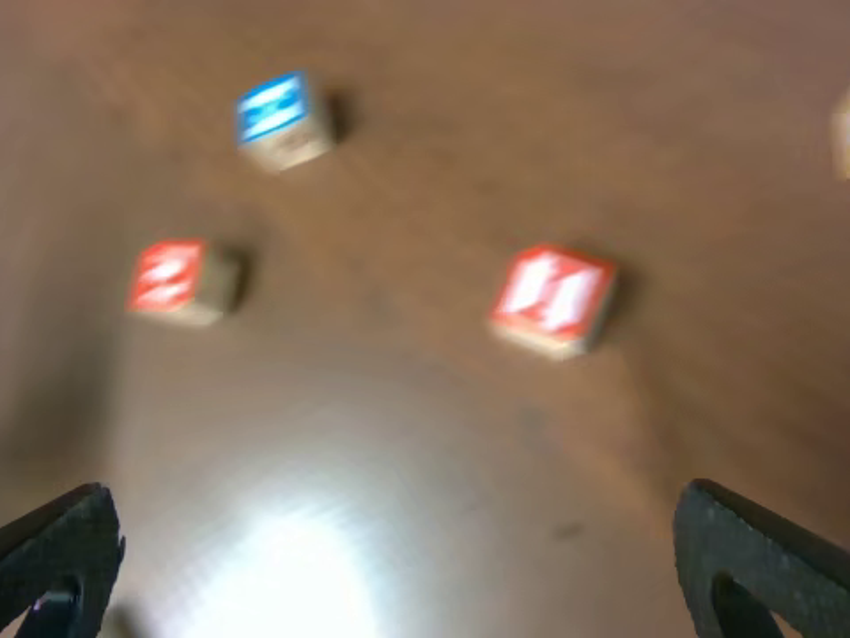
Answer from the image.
Query: After a horizontal mirror of the image, is the block at x=284, y=133 found to the left or right of the red-faced cube at x=553, y=303?
Result: right
Query: If every pixel's y were replaced by height minus y, which side would the red-faced cube at x=553, y=303 land on, right or left?
Result: right
